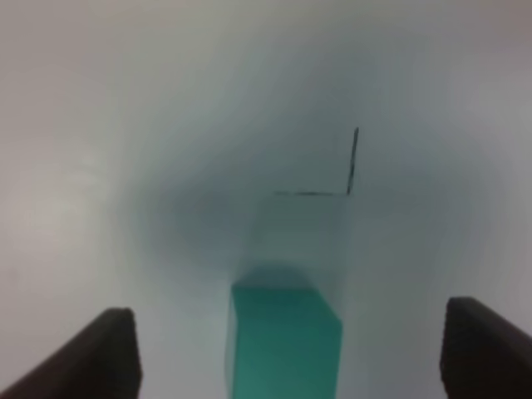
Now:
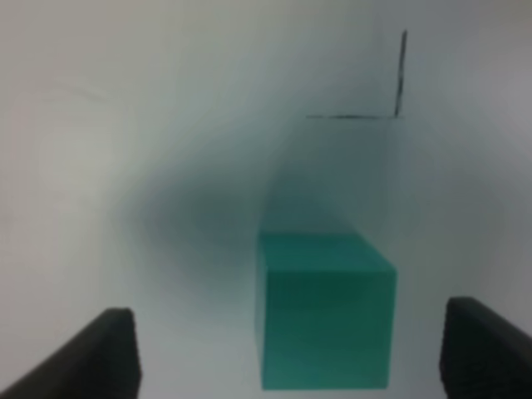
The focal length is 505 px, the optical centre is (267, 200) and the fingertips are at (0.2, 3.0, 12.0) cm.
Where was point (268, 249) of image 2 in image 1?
[240, 302]
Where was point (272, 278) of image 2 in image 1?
[242, 328]
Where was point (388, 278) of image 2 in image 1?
[336, 329]
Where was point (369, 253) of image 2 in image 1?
[322, 308]
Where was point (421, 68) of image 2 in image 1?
[369, 157]
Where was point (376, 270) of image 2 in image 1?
[326, 323]
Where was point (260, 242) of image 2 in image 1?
[233, 294]
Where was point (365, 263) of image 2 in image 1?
[317, 316]
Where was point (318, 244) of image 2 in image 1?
[281, 298]
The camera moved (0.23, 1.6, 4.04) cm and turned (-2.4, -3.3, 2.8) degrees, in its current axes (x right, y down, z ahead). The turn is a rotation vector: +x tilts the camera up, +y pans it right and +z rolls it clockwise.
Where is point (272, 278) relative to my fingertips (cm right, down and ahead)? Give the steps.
Match in image 1: (242, 328)
Lens distortion: small
With the camera's turn undone = (242, 328) rotated by (2.4, 3.3, -2.8) degrees = (277, 306)
Disparity in y = 306 − 278 = 28 px
Pixels from centre = 306 − 200 = 106 px
Depth = (focal length × move down − pixels from centre × move ahead) / disparity = (505 × 1.6 − 106 × 4.04) / 28 = (808 − 428.24) / 28 = 379.76 / 28 = 13.6 cm
Right of the camera = (x − centre x) × depth / focal length = (272 − 267) × 13.6 / 505 = 0.1 cm
Down from the camera = (y − centre y) × depth / focal length = (278 − 200) × 13.6 / 505 = 2.1 cm
From the fingertips = (right, down, depth) − fingertips = (0.1, 2.1, 13.6) − (0.2, 3.0, 12.0) = (-0.1, -0.9, 1.6) cm
If I closed now, would that point be between the fingertips? no
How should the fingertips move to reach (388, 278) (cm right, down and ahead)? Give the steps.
Match in image 1: (336, 329)
Lens distortion: small
With the camera's turn undone = (336, 329) rotated by (2.4, 3.3, -2.8) degrees = (371, 304)
Disparity in y = 304 − 278 = 26 px
Pixels from centre = 304 − 200 = 104 px
Depth = (focal length × move down − pixels from centre × move ahead) / disparity = (505 × 1.6 − 104 × 4.04) / 26 = (808 − 420.16) / 26 = 387.84 / 26 = 14.9 cm
Right of the camera = (x − centre x) × depth / focal length = (388 − 267) × 14.9 / 505 = 3.6 cm
Down from the camera = (y − centre y) × depth / focal length = (278 − 200) × 14.9 / 505 = 2.3 cm
From the fingertips = (right, down, depth) − fingertips = (3.6, 2.3, 14.9) − (0.2, 3.0, 12.0) = (3.4, -0.7, 2.9) cm
If I closed now, would that point be between the fingertips? no
